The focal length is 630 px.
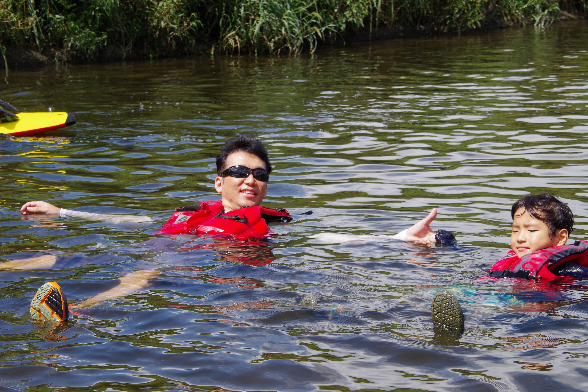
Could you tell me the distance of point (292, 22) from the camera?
55.9 feet

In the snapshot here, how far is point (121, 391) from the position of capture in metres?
2.71

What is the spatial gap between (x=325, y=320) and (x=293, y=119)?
6.84 meters

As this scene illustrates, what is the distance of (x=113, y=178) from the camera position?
7.22 m

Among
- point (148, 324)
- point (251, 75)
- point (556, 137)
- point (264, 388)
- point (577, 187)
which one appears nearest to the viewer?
point (264, 388)

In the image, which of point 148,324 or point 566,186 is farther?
point 566,186

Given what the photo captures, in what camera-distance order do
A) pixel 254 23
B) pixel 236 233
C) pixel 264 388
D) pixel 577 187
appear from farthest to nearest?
1. pixel 254 23
2. pixel 577 187
3. pixel 236 233
4. pixel 264 388

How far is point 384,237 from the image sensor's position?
16.4 ft

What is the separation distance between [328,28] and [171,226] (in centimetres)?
1561

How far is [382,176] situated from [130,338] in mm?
4337

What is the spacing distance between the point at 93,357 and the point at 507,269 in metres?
2.70

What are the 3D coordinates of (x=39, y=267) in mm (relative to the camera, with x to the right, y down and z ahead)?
(-1800, 503, 4456)

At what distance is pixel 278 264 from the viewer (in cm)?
449

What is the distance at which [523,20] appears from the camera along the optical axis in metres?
22.8

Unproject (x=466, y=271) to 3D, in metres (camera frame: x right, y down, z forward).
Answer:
(1.20, 0.52, 4.42)

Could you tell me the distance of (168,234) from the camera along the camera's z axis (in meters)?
5.18

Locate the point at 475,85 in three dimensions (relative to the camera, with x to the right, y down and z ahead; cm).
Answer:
(344, -209, 1206)

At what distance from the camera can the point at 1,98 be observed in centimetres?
1200

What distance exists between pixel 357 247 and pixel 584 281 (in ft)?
5.32

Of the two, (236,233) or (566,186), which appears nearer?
(236,233)

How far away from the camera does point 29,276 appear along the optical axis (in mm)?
4222

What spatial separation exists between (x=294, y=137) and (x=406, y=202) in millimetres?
3098
